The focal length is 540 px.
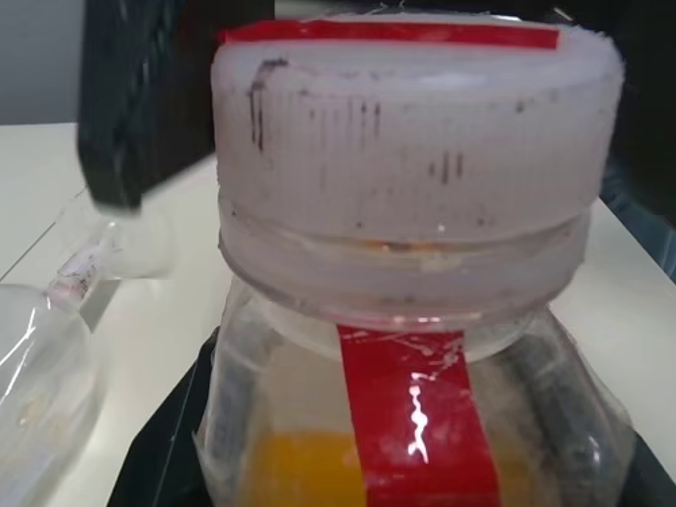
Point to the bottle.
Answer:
[411, 403]

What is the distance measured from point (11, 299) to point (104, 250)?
0.06 m

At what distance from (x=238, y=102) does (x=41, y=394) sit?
0.21m

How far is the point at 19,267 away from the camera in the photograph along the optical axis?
33.4 centimetres

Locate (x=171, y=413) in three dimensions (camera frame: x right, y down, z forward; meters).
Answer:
(-0.021, 0.020, 0.066)

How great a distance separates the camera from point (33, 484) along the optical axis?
0.19 metres

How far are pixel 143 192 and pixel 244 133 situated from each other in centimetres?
1.3

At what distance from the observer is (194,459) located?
2.40 inches

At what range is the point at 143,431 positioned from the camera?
0.07 metres

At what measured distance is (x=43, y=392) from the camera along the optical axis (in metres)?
0.22

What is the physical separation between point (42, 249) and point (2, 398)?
168mm

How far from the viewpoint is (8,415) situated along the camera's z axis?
0.689ft

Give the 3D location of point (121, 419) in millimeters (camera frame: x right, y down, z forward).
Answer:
(-93, 71, 219)

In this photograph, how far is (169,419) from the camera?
6.5cm

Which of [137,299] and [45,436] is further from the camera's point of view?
[137,299]

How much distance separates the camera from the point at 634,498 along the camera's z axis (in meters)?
0.06
